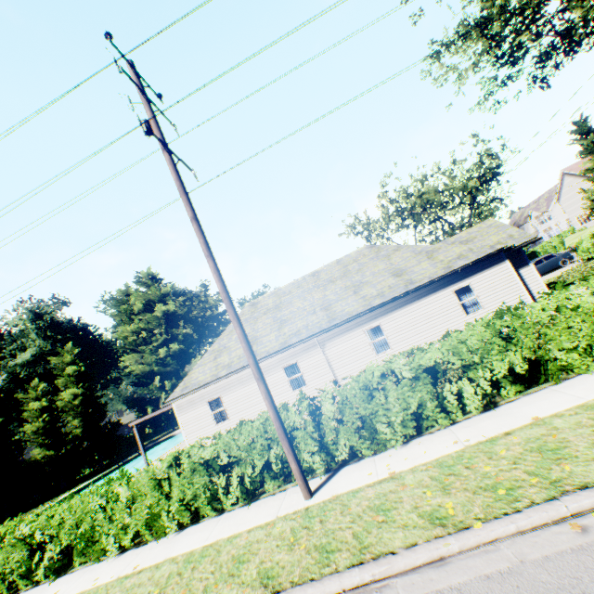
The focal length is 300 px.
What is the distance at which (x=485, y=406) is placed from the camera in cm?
674

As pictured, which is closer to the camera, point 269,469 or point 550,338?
point 550,338

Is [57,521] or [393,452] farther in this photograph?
[57,521]

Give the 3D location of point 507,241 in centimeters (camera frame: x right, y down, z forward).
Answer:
(1109, -291, 1566)

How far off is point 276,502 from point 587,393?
21.7ft

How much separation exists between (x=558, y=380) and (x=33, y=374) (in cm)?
5675

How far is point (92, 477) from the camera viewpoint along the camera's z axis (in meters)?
29.6

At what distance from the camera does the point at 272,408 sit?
6.52 metres

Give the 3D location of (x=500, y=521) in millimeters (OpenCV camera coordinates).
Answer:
(2483, 2731, 3619)

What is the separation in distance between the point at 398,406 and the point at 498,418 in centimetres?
192

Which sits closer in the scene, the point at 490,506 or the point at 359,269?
the point at 490,506

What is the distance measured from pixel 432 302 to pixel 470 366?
28.9ft

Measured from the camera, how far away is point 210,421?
17.4 meters

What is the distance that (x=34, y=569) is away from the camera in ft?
27.7

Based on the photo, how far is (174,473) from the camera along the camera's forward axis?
777 centimetres

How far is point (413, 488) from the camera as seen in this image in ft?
16.4

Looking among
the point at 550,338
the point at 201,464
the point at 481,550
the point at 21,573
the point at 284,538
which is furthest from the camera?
the point at 21,573

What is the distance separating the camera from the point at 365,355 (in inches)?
632

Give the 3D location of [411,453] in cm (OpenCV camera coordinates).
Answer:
(238, 325, 618)

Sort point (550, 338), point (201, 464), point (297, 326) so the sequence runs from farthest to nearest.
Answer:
point (297, 326) → point (201, 464) → point (550, 338)

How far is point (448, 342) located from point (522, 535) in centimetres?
393

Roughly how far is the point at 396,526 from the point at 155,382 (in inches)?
1761

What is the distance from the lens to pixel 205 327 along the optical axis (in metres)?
49.9
